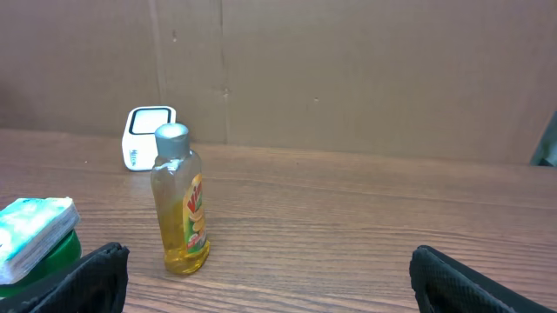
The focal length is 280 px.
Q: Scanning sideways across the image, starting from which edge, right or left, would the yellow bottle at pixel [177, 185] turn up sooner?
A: left
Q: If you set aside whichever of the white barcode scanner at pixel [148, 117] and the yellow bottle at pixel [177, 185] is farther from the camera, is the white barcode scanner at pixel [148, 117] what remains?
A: no
